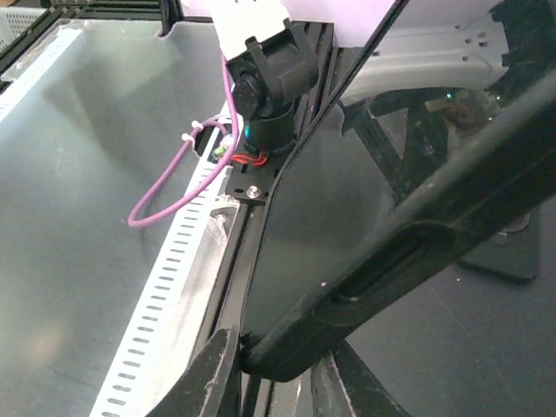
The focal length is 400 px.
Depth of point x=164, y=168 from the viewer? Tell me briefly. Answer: 50.3 centimeters or so.
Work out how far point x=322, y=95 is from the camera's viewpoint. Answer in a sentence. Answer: Point x=322, y=95 sits about 58.3 centimeters away.
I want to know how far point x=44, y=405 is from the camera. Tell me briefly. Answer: Looks like 33.6 centimeters.
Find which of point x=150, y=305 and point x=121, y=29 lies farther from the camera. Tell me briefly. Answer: Point x=121, y=29.
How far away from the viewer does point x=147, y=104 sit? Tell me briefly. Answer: 58.6 centimeters.
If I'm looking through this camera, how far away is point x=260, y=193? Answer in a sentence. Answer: Point x=260, y=193 sits about 45.8 centimeters away.
